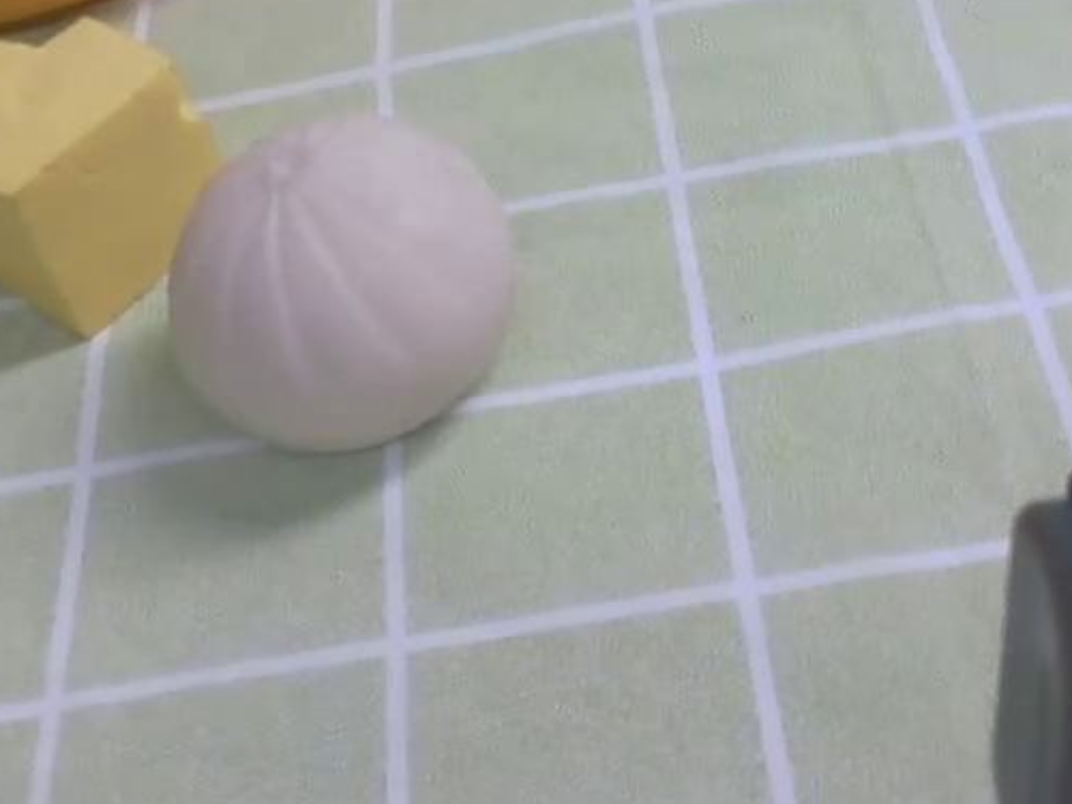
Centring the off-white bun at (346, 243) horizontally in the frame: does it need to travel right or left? right
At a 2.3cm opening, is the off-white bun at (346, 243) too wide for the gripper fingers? yes
